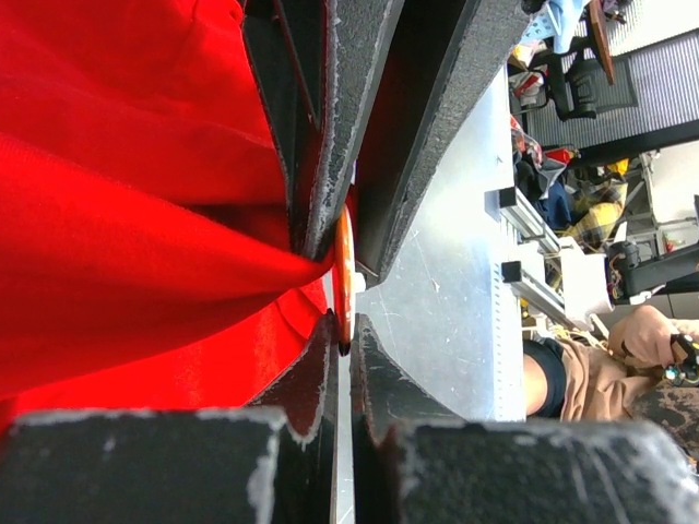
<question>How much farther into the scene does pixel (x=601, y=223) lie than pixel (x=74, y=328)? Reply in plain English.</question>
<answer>110.0 cm behind.</answer>
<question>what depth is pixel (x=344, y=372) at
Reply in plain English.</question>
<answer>It's roughly 9.6 cm from the lens.</answer>
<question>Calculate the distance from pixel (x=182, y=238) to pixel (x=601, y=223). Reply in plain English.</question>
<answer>They're about 133.6 cm apart.</answer>
